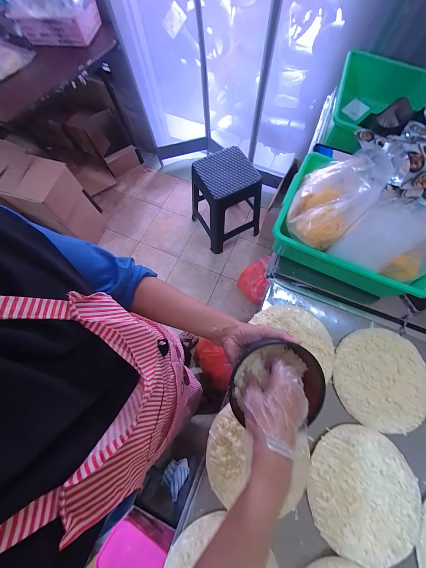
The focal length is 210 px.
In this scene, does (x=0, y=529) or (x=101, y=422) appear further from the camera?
(x=101, y=422)

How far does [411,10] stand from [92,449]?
1360 millimetres

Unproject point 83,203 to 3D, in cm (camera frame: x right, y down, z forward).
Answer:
(-70.5, -45.8, 121.5)

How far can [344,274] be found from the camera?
0.53 m

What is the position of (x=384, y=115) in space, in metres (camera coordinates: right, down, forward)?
(0.518, -0.508, 0.584)

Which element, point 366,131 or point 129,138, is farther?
point 129,138

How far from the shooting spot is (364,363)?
1.512ft

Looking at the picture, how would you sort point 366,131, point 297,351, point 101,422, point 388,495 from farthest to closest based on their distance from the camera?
point 366,131
point 388,495
point 297,351
point 101,422

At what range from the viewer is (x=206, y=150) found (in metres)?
1.62

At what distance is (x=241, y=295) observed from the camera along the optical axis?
4.279ft

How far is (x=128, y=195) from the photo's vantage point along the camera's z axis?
1617mm

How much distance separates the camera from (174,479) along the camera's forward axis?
80.6 centimetres

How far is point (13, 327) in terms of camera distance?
0.582ft

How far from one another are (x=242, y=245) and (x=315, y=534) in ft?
4.15

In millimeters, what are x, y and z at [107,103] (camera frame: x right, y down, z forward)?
(-730, -1284, 1497)

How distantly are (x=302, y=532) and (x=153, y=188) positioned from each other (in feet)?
5.86

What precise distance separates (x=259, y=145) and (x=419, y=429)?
2009 millimetres

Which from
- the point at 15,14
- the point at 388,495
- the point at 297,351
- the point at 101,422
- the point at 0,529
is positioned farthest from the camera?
the point at 15,14

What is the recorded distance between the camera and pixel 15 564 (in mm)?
147

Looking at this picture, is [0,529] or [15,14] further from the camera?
[15,14]

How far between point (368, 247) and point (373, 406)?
12.95 inches

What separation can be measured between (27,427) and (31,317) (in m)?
0.08

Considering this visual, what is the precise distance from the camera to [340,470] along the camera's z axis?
407 mm
